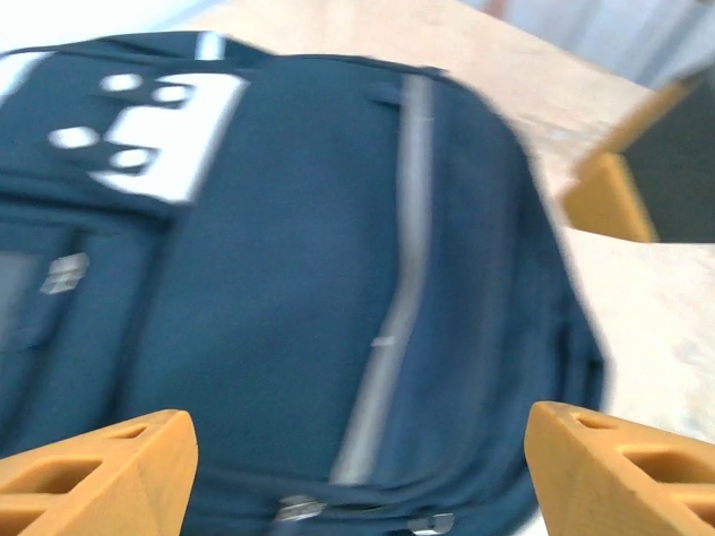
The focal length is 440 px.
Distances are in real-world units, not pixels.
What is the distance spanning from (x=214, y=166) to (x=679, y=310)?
0.375 m

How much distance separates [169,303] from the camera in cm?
20.2

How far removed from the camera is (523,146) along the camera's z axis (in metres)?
0.253

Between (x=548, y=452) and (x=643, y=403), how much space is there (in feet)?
0.964

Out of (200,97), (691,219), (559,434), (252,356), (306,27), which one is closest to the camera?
(559,434)

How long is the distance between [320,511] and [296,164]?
168 mm

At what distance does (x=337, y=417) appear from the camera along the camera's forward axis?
0.617 feet

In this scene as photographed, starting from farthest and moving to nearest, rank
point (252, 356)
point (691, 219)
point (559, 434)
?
1. point (252, 356)
2. point (691, 219)
3. point (559, 434)

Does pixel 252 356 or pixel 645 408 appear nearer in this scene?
pixel 252 356

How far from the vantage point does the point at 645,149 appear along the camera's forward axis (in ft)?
0.482

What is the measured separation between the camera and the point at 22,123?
0.820 feet

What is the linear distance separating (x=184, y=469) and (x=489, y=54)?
1.815ft

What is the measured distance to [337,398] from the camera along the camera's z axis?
0.192 metres

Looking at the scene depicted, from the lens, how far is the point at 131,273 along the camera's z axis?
0.216 m

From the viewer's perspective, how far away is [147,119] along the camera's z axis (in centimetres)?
26.6

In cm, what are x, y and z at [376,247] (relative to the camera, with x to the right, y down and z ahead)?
(0.9, -1.0, 22.2)

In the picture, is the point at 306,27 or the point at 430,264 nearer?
the point at 430,264

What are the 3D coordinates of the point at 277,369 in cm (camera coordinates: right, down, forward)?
(-3.5, 4.5, 19.5)

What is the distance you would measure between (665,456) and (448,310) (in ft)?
0.464

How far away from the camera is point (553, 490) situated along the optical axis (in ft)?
0.272

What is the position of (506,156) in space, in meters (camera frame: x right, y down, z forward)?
(0.082, -0.062, 0.243)

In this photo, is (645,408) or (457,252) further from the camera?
(645,408)

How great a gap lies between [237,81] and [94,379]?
0.192m
